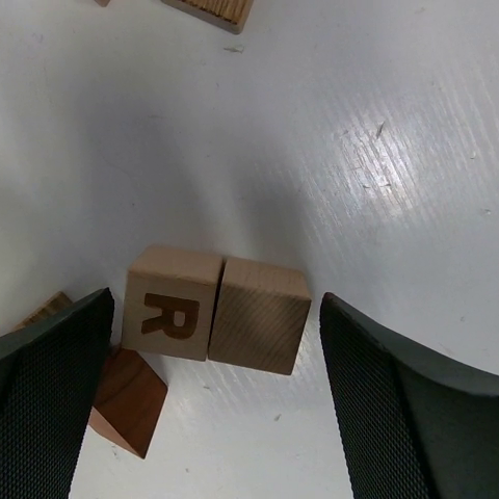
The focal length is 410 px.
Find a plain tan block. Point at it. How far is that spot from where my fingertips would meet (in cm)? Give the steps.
Where the fingertips would meet: at (214, 300), depth ≈ 14.9 cm
Plain tan block: at (263, 309), depth ≈ 13.3 cm
Ahead = object depth - fingertip depth = 13.3 - 14.9 = -1.6 cm
Right of the fingertips ≈ 1.7 cm
Down from the fingertips ≈ 0.1 cm
Distance = sqrt(ahead^2 + right^2 + down^2) = sqrt((-1.6)^2 + 1.7^2 + 0.1^2) = 2.3 cm
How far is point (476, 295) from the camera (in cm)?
15.9
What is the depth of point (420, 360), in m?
0.09
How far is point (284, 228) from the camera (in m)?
0.15
